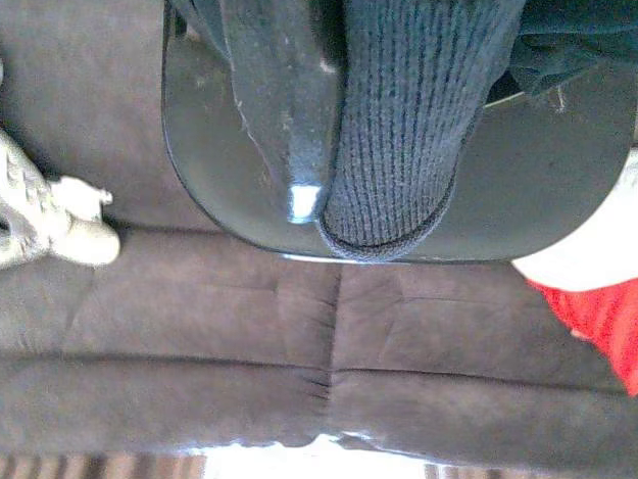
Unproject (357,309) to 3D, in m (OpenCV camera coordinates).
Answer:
(0.072, 0.132, 0.766)

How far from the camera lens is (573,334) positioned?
0.751 metres

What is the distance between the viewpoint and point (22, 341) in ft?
2.501

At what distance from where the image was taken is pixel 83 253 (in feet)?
2.467

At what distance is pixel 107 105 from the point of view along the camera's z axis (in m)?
0.564

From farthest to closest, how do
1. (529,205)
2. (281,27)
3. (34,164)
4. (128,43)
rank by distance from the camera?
(34,164) → (128,43) → (529,205) → (281,27)

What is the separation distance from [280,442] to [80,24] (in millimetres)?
768

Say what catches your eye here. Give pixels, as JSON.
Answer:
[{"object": "garment", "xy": [400, 114]}]

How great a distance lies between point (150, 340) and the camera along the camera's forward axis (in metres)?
0.776

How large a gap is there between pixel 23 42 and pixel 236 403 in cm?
65.6

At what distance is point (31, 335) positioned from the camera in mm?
763

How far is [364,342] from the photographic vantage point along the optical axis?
77.6 centimetres

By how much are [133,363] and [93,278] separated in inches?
7.00

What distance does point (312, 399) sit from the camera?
79.5cm

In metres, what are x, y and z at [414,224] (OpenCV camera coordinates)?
(0.020, -0.003, 0.086)

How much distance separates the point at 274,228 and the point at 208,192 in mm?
57

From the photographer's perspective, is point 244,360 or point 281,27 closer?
point 281,27

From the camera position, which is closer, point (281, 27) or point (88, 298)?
point (281, 27)
